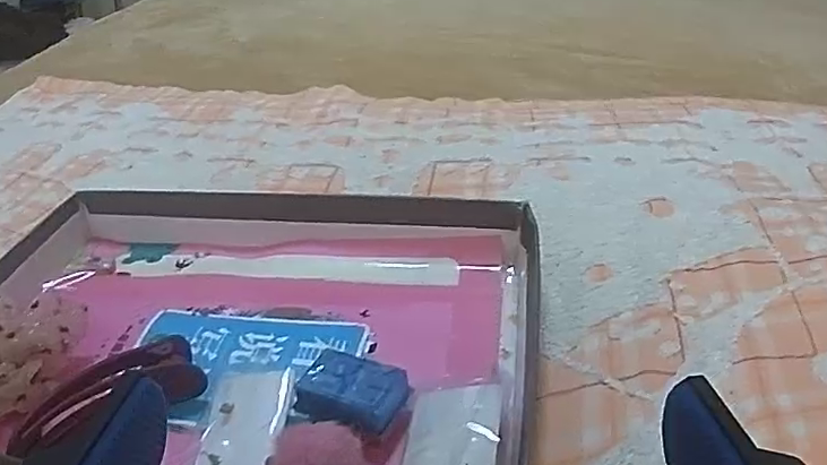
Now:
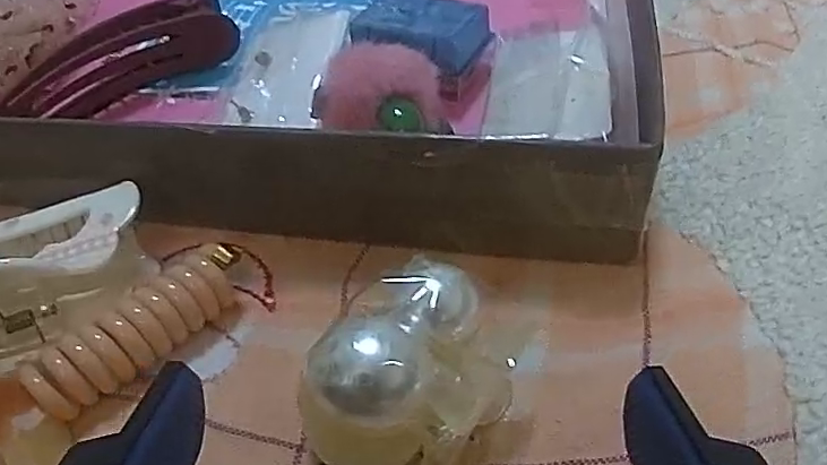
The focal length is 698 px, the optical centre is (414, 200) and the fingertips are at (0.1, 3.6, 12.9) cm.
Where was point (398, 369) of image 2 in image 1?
out of view
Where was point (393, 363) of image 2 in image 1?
out of view
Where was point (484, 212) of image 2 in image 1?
out of view
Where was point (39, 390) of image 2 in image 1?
out of view
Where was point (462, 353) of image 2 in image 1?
out of view
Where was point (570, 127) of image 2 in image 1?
out of view
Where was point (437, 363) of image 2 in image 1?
out of view
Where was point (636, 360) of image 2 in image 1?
out of view
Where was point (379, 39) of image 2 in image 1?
[316, 410]
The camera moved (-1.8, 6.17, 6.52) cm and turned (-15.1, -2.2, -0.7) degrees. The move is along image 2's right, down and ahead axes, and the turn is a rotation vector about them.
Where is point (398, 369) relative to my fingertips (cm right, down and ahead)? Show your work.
In image 1: out of view, so can't triangulate
Depth ≈ 12.3 cm
Right of the camera = (x - centre x) * depth / focal length = (398 - 414) * 12.3 / 698 = -0.3 cm
Down from the camera = (y - centre y) * depth / focal length = (369 - 200) * 12.3 / 698 = 3.0 cm
From the fingertips = (right, down, depth) - fingertips = (-0.3, 3.0, 12.3) - (0.1, 3.6, 12.9) = (-0.4, -0.6, -0.6) cm
Would closing now pinch that exact spot? yes
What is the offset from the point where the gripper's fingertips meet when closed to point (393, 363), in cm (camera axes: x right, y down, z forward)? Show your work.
In image 1: out of view, so can't triangulate
Depth ≈ 12.3 cm
Right of the camera = (x - centre x) * depth / focal length = (393 - 414) * 12.3 / 698 = -0.4 cm
Down from the camera = (y - centre y) * depth / focal length = (363 - 200) * 12.3 / 698 = 2.9 cm
From the fingertips = (right, down, depth) - fingertips = (-0.4, 2.9, 12.3) - (0.1, 3.6, 12.9) = (-0.5, -0.7, -0.6) cm
Would closing now pinch that exact spot? yes
